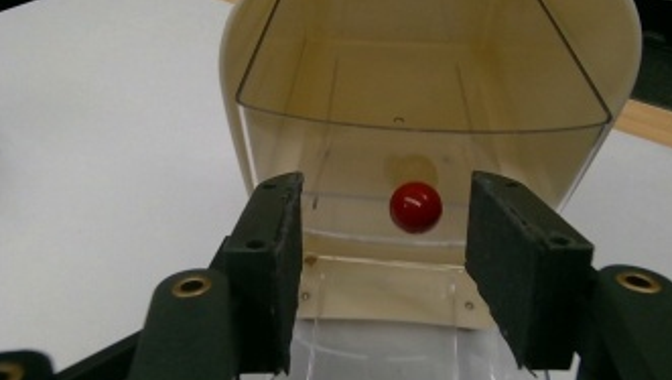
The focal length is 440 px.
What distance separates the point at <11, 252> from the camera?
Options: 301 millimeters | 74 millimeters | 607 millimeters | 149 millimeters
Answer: 301 millimeters
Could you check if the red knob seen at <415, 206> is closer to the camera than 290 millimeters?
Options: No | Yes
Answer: Yes
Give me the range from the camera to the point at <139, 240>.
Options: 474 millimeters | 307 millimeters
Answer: 307 millimeters
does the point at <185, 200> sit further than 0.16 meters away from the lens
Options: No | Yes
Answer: Yes
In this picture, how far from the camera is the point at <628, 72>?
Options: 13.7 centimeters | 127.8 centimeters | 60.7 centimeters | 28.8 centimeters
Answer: 13.7 centimeters
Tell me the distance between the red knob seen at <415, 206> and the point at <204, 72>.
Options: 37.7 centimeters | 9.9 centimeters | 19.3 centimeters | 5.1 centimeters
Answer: 37.7 centimeters
